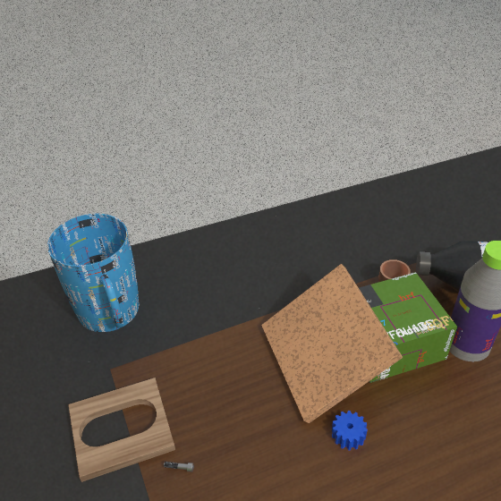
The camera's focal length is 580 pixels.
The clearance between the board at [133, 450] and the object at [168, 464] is 1.1 cm.
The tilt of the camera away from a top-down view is 47°.
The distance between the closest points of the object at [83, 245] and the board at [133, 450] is 7.0 cm.
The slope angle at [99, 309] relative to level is 86°.
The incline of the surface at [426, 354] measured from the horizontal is 90°.
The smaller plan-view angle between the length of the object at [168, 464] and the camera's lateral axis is 8°.
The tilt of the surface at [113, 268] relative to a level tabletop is 90°.
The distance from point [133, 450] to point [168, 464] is 3.9 cm.
